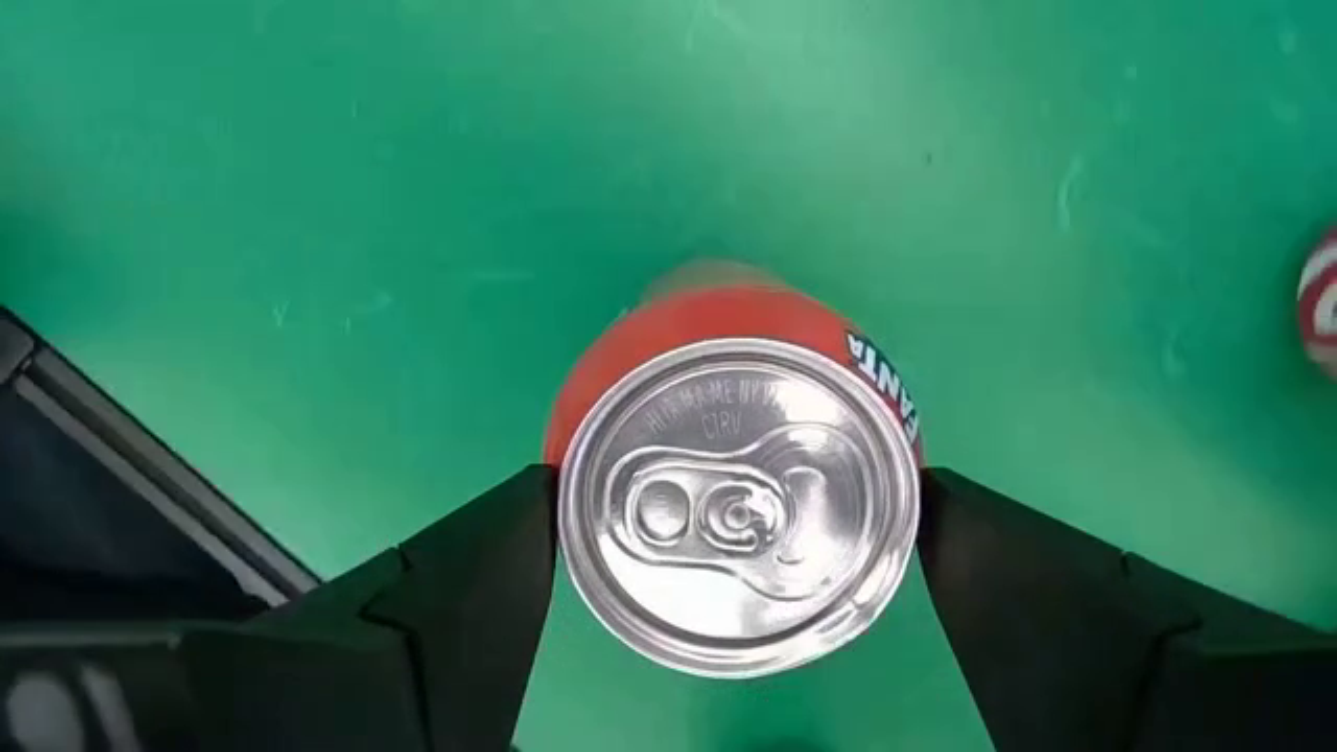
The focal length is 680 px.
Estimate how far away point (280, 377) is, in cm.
20.4
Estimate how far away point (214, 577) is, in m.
0.21
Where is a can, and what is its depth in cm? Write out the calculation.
Location: (736, 448)
Endpoints: (645, 655), (820, 306)
Apparent span = √((820 - 645)² + (655 - 306)²) = 390 px
Physical span ≈ 5.9 cm
Depth = focal length · physical span / apparent span = 680 · 5.9 / 390 = 10.3 cm
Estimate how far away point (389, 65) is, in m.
0.19
